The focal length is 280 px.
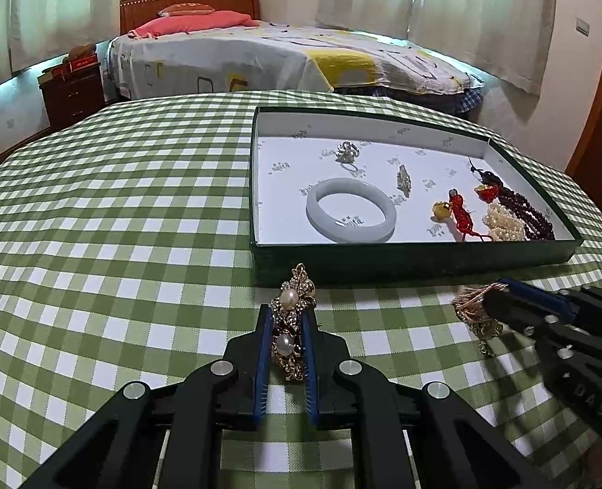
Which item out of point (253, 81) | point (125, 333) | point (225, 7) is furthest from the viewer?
point (225, 7)

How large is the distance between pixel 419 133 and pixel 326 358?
0.321m

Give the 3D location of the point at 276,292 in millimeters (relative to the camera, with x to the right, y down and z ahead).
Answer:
(-14, 27, 161)

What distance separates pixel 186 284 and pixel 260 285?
44 mm

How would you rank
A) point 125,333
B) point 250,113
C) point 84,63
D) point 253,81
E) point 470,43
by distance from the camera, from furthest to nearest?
point 84,63 → point 470,43 → point 253,81 → point 250,113 → point 125,333

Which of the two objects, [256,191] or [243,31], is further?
[243,31]

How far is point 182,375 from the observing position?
119 millimetres

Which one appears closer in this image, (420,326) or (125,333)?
(125,333)

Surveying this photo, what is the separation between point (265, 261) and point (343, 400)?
0.286 feet

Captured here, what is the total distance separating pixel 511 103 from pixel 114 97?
2733mm

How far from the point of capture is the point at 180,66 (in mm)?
772

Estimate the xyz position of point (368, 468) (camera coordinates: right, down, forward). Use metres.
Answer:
(0.015, 0.047, 0.044)

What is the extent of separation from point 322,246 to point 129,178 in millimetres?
204

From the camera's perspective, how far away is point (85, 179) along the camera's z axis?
222 millimetres

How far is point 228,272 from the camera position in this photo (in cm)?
16.6

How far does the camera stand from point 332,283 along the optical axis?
0.539 ft

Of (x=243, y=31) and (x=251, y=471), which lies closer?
(x=251, y=471)

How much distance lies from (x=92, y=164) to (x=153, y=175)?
10.0 cm

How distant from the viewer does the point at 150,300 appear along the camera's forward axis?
0.475 feet

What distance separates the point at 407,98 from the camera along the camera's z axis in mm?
774

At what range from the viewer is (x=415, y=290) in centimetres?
16.9

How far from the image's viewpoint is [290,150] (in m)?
0.277

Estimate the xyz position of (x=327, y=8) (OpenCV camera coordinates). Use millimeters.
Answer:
(229, -1782, 1593)
